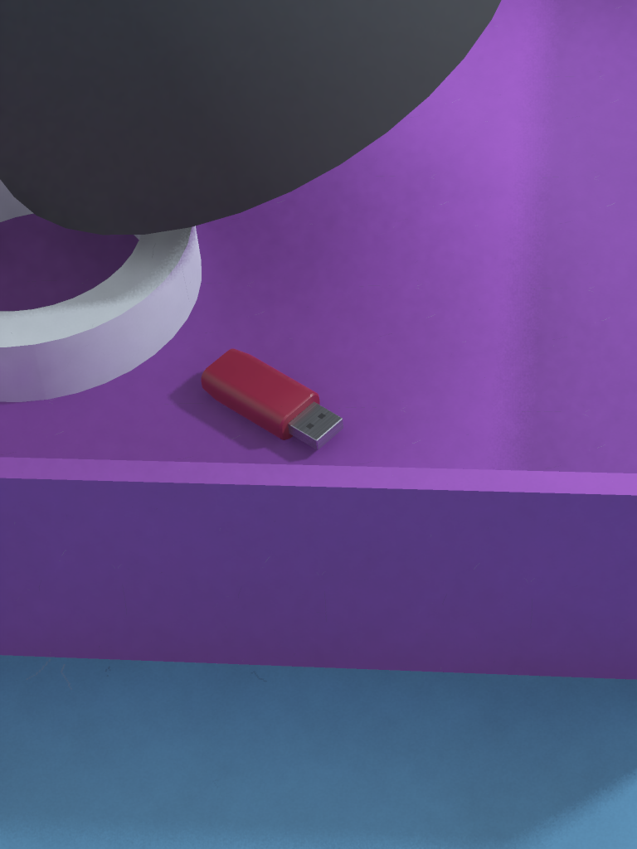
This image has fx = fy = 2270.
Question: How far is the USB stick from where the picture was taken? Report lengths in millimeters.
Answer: 690

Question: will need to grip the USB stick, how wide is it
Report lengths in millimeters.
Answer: 18

